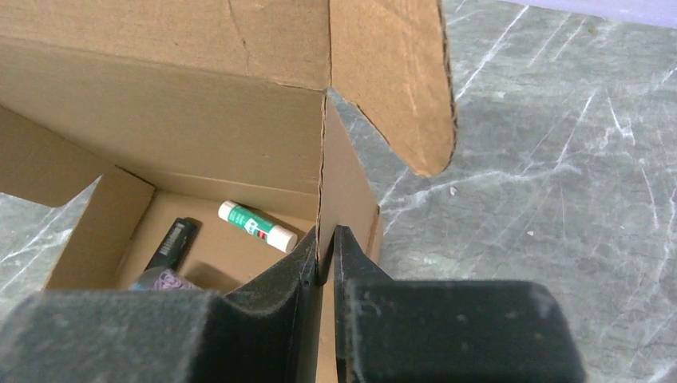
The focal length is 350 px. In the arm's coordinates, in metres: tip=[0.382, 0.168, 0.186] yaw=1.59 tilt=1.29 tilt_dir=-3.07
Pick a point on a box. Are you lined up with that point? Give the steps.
Box: pixel (165, 101)
Spot straight below the gripper: (331, 233)
Error right in the picture ≈ -0.078 m
Error up in the picture ≈ 0.062 m
Picture right, in the arm's axes = (cos(yaw), sin(yaw)) = (cos(1.59), sin(1.59)) = (-0.019, 1.000)
Picture up, in the arm's axes = (-sin(yaw), cos(yaw)) = (-1.000, -0.019)
Move = error right * picture right + error up * picture up = -0.078 * (-0.019, 1.000) + 0.062 * (-1.000, -0.019) = (-0.061, -0.079) m
New position = tip + move = (0.382, 0.168) + (-0.061, -0.079) = (0.321, 0.089) m
Distance to move = sqrt((-0.061)^2 + (-0.079)^2) = 0.100 m
Lined up (within 0.02 m)? 0.100 >= 0.02, so no
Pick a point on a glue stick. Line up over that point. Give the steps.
Glue stick: pixel (278, 237)
Spot straight below the gripper: (331, 233)
Error right in the picture ≈ -0.082 m
Error up in the picture ≈ 0.045 m
Picture right, in the arm's axes = (cos(yaw), sin(yaw)) = (cos(1.59), sin(1.59)) = (-0.019, 1.000)
Picture up, in the arm's axes = (-sin(yaw), cos(yaw)) = (-1.000, -0.019)
Move = error right * picture right + error up * picture up = -0.082 * (-0.019, 1.000) + 0.045 * (-1.000, -0.019) = (-0.043, -0.083) m
New position = tip + move = (0.382, 0.168) + (-0.043, -0.083) = (0.339, 0.085) m
Distance to move = sqrt((-0.043)^2 + (-0.083)^2) = 0.093 m
Lined up to begin with (within 0.02 m)? 0.093 >= 0.02, so no
